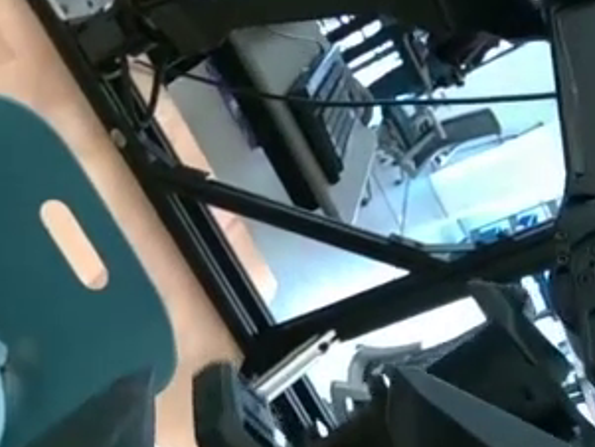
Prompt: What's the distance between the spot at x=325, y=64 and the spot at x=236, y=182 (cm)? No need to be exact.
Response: Around 41 centimeters, point to point.

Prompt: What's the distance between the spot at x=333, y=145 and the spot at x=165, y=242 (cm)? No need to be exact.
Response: Around 45 centimeters, point to point.

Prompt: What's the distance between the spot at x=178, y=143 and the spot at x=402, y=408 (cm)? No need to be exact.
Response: Around 68 centimeters, point to point.

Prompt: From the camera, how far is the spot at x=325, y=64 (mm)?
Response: Estimated at 1183 millimeters.

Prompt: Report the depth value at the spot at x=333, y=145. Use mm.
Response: 1035 millimeters from the camera.

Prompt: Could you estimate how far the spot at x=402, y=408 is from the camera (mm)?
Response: The spot at x=402, y=408 sits about 101 millimeters away.

